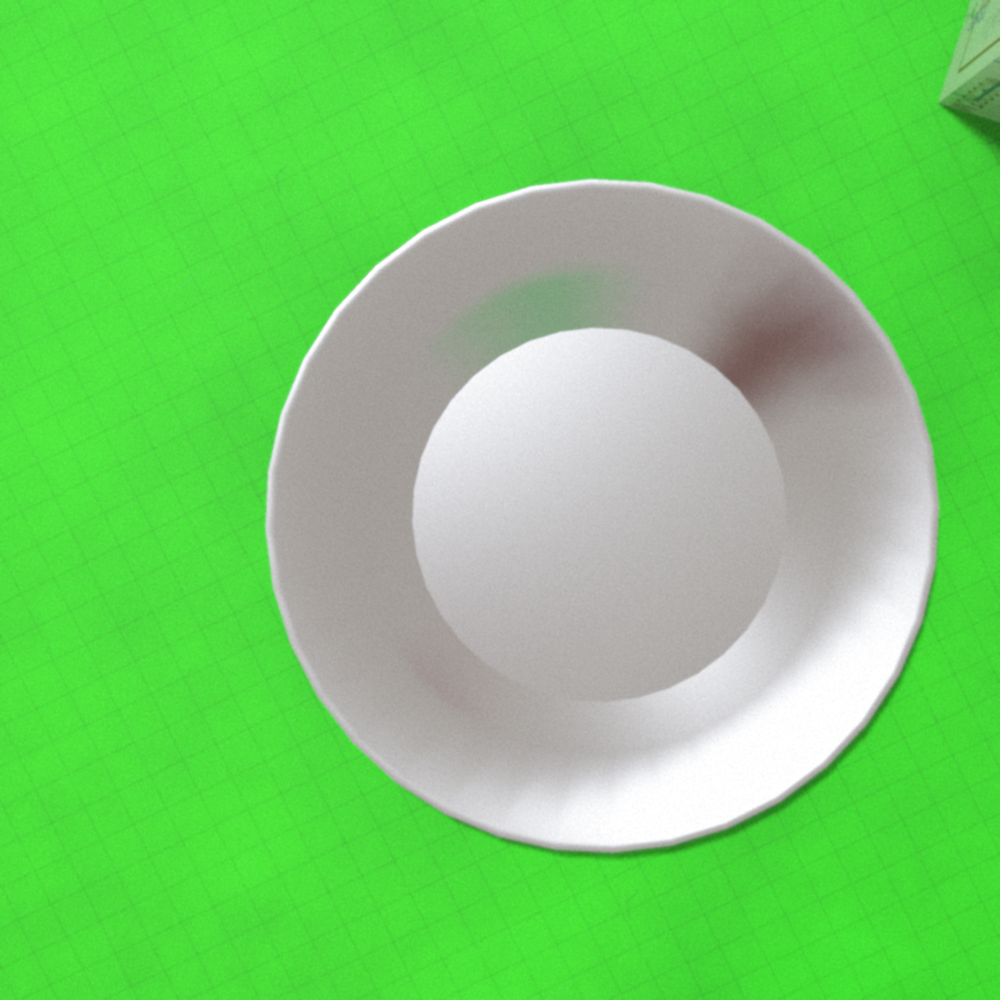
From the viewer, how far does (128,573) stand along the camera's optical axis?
657 millimetres

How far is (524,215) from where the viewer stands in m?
0.633

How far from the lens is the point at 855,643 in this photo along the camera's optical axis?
64.1 centimetres

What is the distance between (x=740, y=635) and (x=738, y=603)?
0.010 meters

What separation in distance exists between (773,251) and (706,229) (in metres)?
0.022

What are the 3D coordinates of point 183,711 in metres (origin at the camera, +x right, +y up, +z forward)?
(-0.103, -0.069, 0.658)

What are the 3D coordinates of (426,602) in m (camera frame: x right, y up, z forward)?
(-0.024, -0.033, 0.652)

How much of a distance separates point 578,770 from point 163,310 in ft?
0.657

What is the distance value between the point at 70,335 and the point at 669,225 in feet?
0.645

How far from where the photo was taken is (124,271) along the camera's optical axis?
65.4cm

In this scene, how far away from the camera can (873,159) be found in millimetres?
653

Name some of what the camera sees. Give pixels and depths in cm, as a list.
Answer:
- plate [602,516]: 65.2 cm

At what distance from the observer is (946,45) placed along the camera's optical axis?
65.2 cm

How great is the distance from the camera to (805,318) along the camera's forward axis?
0.638 m

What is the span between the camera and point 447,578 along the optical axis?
65.3cm
